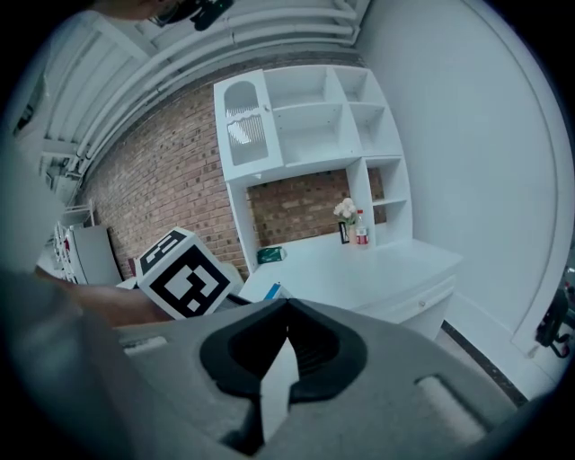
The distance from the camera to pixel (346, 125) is sixty-two centimetres.
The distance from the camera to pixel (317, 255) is eighty centimetres.
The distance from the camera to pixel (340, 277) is fifty-three centimetres.
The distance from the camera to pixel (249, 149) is sixty-one centimetres.
